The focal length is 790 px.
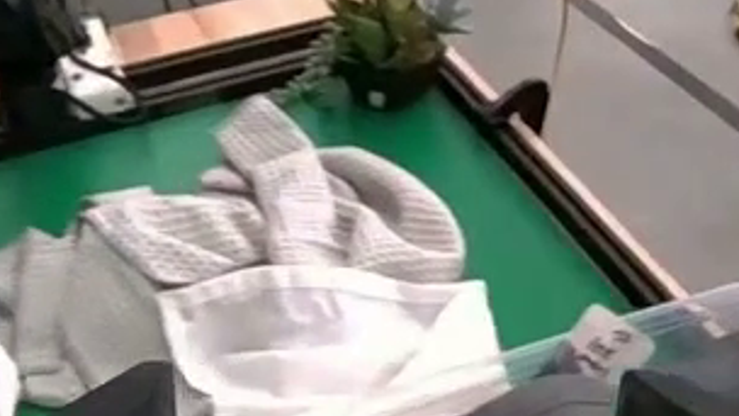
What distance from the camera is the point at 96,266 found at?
525 millimetres

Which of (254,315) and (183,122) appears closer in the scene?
(254,315)

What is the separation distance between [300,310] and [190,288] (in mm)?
73

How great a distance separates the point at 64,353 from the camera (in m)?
0.521

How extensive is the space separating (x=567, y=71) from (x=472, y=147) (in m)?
1.724

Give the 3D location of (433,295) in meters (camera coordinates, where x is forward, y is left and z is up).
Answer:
(0.520, -0.041, -0.058)

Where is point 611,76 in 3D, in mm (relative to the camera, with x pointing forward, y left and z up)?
(2334, -689, 371)

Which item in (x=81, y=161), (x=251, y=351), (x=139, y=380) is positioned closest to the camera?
(x=139, y=380)

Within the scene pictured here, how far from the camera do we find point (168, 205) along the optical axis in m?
0.555

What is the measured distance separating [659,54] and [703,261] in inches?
33.56

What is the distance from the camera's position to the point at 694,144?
6.919 ft

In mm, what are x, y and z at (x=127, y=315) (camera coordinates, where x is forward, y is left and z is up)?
(507, 159, -71)

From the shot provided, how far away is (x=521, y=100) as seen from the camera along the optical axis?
2.423 ft

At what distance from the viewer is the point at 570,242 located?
633 millimetres

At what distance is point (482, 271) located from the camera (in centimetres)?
60.5

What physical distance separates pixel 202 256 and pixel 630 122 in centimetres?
185.5

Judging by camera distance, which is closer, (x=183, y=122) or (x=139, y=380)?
(x=139, y=380)

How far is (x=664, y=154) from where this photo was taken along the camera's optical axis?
6.826ft

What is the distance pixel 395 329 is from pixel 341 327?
1.34 inches

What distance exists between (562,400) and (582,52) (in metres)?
2.225

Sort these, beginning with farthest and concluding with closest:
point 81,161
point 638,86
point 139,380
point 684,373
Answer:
point 638,86, point 81,161, point 684,373, point 139,380

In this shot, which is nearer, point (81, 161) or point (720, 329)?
point (720, 329)

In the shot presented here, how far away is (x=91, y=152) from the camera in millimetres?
726
